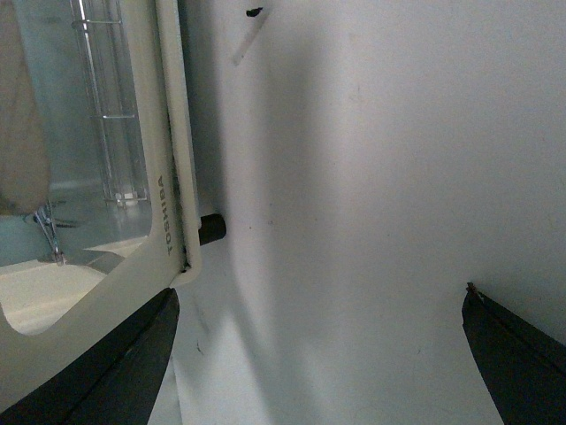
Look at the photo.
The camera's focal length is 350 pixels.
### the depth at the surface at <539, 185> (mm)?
79

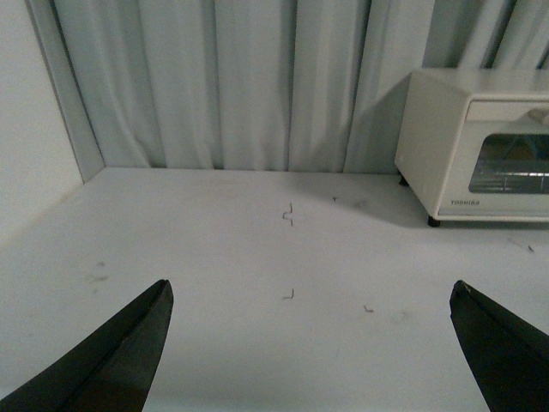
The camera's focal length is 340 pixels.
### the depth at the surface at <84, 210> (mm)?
579

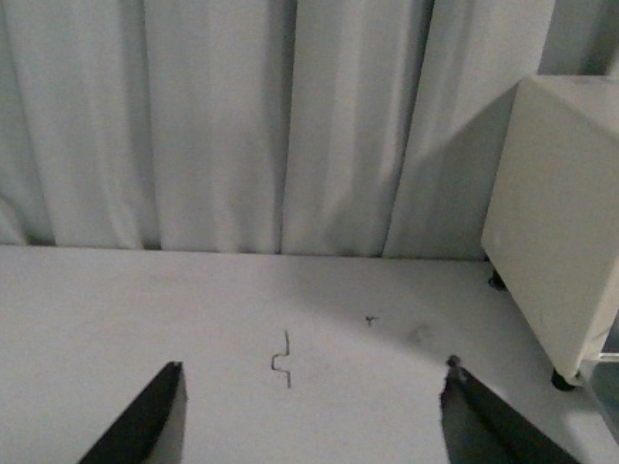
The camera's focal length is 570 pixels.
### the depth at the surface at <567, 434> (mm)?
415

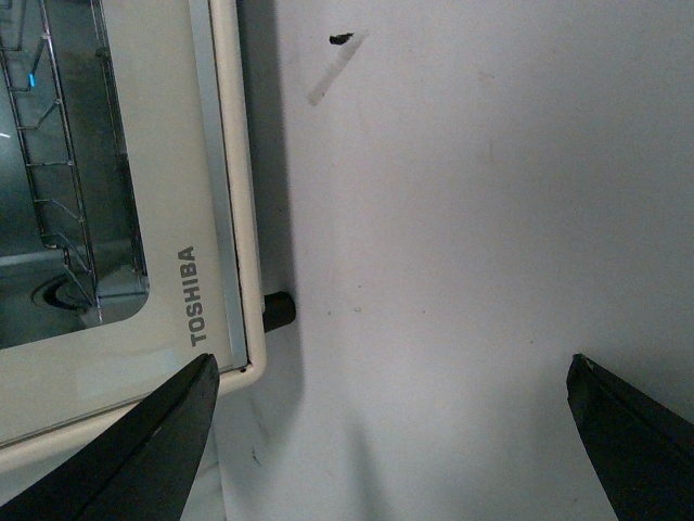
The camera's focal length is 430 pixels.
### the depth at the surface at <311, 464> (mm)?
235

